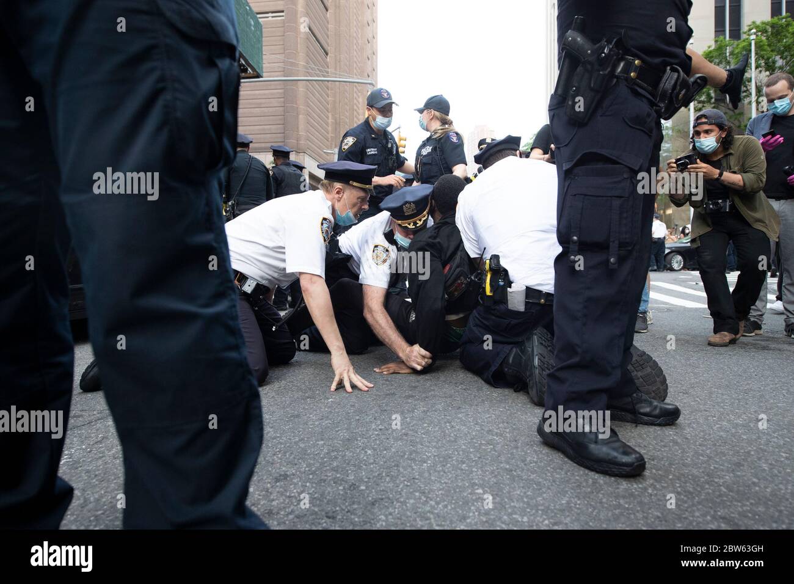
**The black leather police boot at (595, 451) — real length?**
0.30 m

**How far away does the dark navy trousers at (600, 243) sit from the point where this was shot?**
1.96 m

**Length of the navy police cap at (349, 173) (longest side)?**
0.25 m

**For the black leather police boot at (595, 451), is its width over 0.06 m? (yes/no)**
Yes

